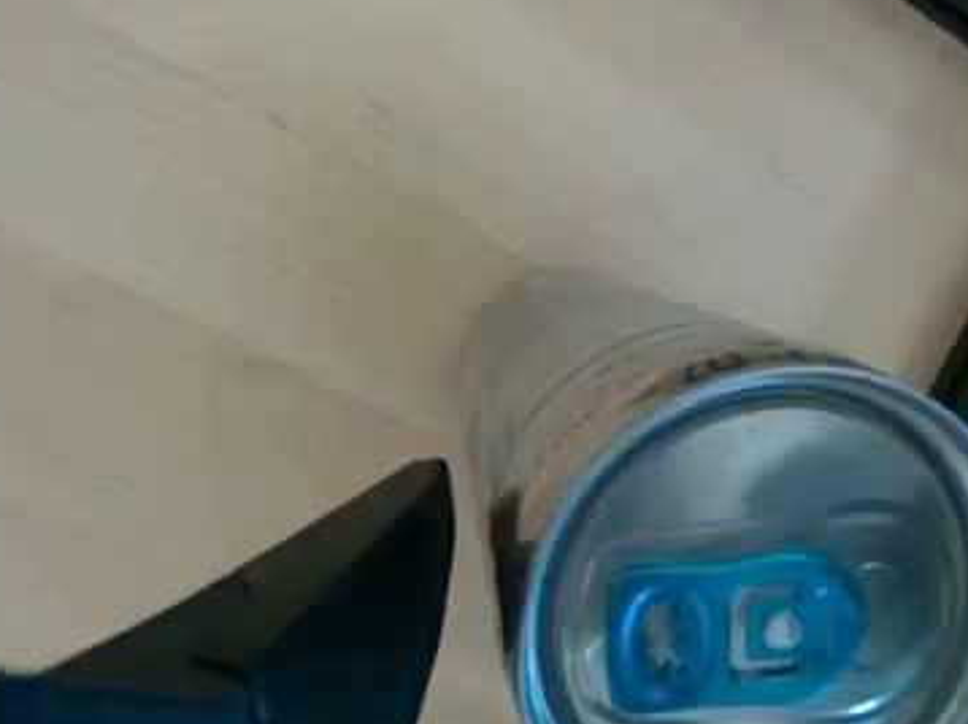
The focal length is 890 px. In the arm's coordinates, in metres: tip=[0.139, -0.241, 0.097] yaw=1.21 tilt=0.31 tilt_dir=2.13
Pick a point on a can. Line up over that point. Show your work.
Can: pixel (761, 614)
Spot straight below the gripper: (695, 503)
Error right in the image ≈ 0.000 m
Error up in the image ≈ -0.004 m
Image right, in the arm's axes = (cos(yaw), sin(yaw)) = (cos(1.21), sin(1.21)) = (0.353, 0.936)
Image up, in the arm's axes = (-sin(yaw), cos(yaw)) = (-0.936, 0.353)
Move = error right × image right + error up × image up = 0.000 × (0.353, 0.936) + (-0.004) × (-0.936, 0.353) = (0.004, -0.001) m
Goal = tip + move = (0.139, -0.241) + (0.004, -0.001) = (0.143, -0.242) m
Distance to move = √(0.004² + (-0.001)²) = 0.004 m
Lined up already (within 0.02 m)? 0.004 < 0.02, so yes
